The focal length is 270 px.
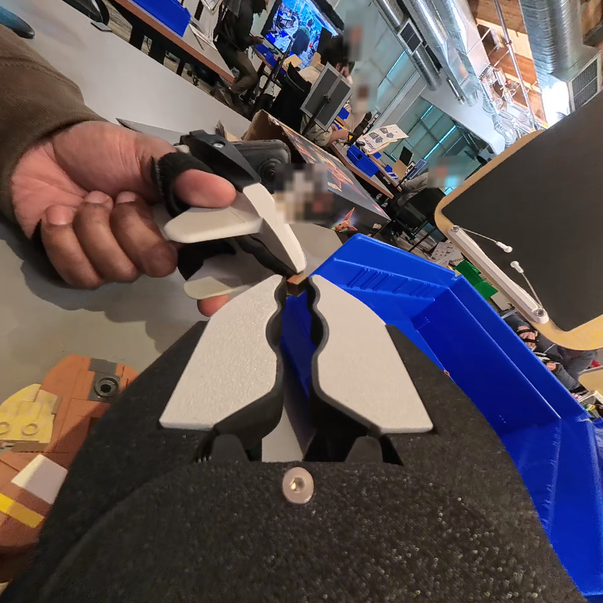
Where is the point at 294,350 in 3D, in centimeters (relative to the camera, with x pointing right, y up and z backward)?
(-0.6, -4.1, -23.1)

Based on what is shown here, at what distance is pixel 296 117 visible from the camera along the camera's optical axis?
84.43 inches

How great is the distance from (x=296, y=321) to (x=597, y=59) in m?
4.823

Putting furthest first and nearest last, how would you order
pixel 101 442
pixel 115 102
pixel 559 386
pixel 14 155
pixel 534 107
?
pixel 534 107
pixel 115 102
pixel 559 386
pixel 14 155
pixel 101 442

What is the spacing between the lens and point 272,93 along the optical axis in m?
3.992

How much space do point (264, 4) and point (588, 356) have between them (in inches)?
196.35

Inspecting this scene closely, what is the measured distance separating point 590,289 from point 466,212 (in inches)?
8.42

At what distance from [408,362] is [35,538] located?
0.128 meters

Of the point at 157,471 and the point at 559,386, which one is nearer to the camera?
the point at 157,471

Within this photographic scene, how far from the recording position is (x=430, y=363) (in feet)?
0.271

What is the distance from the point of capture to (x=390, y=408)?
0.227ft

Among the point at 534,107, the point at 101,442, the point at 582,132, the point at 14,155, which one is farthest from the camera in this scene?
the point at 534,107

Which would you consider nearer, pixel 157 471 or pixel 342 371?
pixel 157 471

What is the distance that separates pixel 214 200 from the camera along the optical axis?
0.462ft

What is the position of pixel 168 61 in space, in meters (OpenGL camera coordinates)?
(-1.500, 2.711, -2.990)

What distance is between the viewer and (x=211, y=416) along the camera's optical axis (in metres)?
0.065

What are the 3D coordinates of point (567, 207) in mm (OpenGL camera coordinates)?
(425, 150, -436)

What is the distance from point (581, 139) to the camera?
44.8cm

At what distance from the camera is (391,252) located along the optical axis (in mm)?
250

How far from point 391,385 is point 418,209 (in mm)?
4216

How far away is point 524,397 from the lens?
0.342m

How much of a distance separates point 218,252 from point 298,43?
4.875 meters

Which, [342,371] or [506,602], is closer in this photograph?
[506,602]
